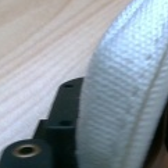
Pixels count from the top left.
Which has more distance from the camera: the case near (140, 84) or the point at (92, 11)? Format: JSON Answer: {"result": "point at (92, 11)"}
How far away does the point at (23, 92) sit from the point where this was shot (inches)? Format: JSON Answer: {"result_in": 6.5}
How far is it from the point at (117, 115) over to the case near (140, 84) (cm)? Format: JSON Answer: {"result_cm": 0.9}
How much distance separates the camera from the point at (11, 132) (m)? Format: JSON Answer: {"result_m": 0.149}
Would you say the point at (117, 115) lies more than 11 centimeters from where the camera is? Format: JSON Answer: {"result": false}
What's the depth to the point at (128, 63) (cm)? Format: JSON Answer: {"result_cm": 6.9}
